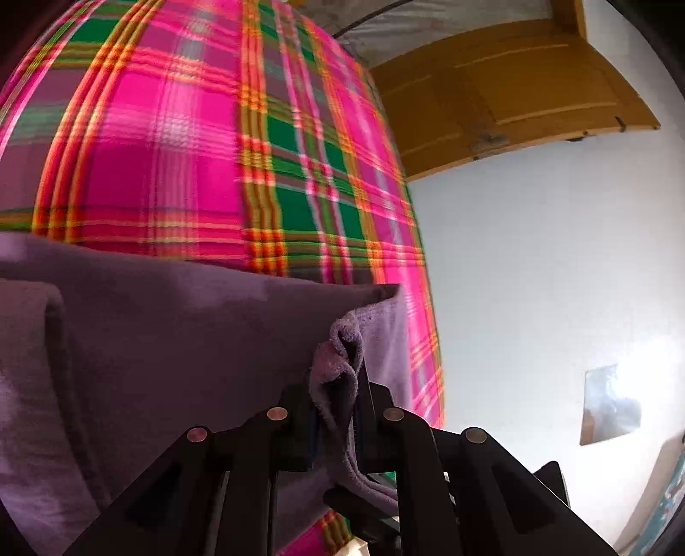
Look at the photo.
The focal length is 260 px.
How much distance separates the camera from the white wall at (535,278)? -> ~38.0 in.
Now find how far the white wall at (535,278) is from point (475,194). -> ~19.7 in.
Is the purple garment at (171,342) farther from the camera than the plaid cover at (193,150)? (Y/N) -> N.
Is the camera closer to point (475,194) than to point (362,439)? (Y/N) -> N.
Would point (175,155) be farther from the viewpoint than point (278,122)? (Y/N) -> N.
Camera-to-point (420,388) range? -> ~12.8 in.
Depth of point (512,137) from the viewer? -> ~30.7 in.
